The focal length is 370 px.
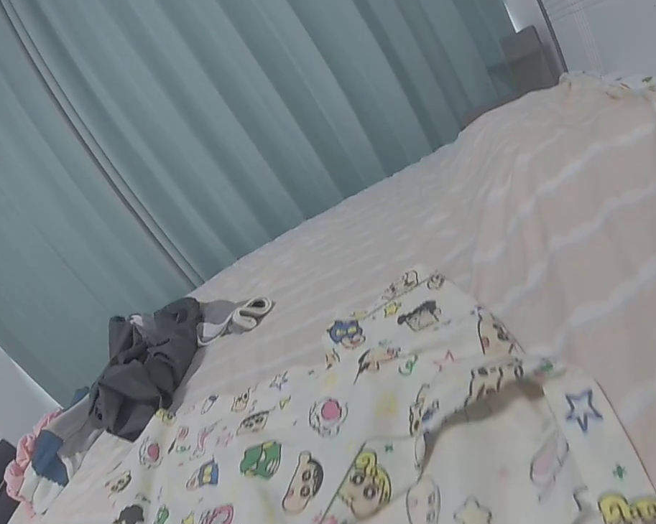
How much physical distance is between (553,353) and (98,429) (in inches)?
39.40

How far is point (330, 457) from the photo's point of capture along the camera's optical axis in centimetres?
26.6

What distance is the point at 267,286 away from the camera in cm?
92.8

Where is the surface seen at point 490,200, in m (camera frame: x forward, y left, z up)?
(0.425, -0.189, 0.080)

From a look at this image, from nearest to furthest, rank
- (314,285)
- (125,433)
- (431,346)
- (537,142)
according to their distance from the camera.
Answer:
(431,346) < (537,142) < (125,433) < (314,285)

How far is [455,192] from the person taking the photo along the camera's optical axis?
2.117ft

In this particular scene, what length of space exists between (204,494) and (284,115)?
1458 mm

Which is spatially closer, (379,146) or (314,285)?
(314,285)

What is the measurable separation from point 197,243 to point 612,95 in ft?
5.51

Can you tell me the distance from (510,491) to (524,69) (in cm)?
142.0

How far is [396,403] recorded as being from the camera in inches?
11.26

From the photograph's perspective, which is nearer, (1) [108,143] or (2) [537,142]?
(2) [537,142]

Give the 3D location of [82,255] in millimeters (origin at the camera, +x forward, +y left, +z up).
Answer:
(1817, 1260, 92)

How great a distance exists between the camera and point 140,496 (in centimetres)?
39.5

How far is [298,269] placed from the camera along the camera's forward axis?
897mm

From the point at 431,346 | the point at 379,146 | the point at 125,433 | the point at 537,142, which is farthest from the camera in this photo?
the point at 379,146

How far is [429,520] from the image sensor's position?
17.8 centimetres

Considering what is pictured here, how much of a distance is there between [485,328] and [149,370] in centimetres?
61.0

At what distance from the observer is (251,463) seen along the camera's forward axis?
1.044ft

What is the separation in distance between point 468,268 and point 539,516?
0.973 feet

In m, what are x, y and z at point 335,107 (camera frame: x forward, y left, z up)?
(1.507, -0.017, 0.620)

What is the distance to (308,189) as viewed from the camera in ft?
5.37

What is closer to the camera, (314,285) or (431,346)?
(431,346)
